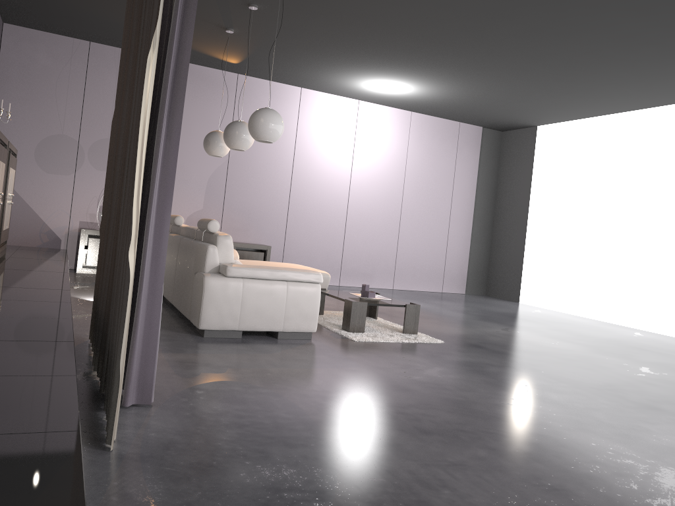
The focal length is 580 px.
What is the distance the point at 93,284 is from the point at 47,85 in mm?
2864

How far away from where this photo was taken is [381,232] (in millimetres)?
9620

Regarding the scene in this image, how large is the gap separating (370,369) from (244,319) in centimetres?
107

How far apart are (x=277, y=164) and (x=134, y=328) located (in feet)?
21.1

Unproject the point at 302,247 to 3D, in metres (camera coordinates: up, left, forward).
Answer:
(-0.36, 0.55, 9.04)

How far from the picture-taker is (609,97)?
7657 mm

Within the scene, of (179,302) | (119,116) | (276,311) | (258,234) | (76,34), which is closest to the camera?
(119,116)

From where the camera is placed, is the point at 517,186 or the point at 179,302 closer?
the point at 179,302

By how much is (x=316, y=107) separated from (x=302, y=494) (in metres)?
7.65

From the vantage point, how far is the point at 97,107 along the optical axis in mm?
7728

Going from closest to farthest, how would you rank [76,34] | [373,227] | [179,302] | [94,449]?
[94,449]
[179,302]
[76,34]
[373,227]

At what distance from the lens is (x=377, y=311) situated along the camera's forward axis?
5.99 metres

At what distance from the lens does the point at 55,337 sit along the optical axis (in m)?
2.43

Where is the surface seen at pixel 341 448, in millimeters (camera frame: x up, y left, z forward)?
(-904, -17, 2352)

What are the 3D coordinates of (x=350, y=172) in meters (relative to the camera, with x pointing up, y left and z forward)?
(0.82, -0.21, 9.34)

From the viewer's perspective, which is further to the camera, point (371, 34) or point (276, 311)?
point (371, 34)

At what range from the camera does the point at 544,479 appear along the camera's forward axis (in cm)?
225

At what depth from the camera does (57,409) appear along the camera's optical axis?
1.60m

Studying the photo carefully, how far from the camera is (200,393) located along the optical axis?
2.88m

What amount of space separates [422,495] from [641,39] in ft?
17.0

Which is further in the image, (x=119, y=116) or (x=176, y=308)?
(x=176, y=308)

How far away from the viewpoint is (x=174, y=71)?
8.44ft

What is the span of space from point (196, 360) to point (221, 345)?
0.48 m
